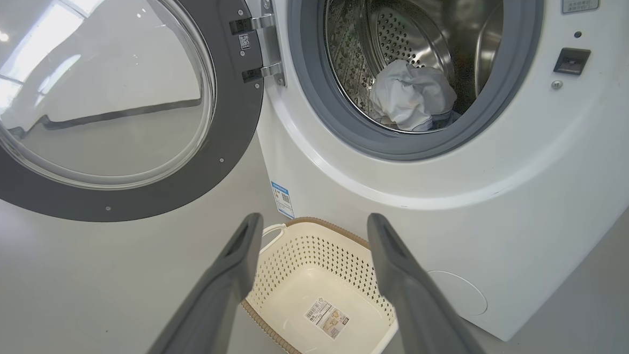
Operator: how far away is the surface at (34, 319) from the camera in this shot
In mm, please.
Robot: 542 mm.
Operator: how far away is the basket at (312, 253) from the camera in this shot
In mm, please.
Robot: 583 mm.
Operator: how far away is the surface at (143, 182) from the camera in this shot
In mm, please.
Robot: 414 mm.
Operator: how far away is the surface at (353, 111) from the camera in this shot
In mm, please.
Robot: 475 mm.
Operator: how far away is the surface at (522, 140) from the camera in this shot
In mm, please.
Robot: 276 mm.
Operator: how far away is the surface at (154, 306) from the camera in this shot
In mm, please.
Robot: 552 mm.
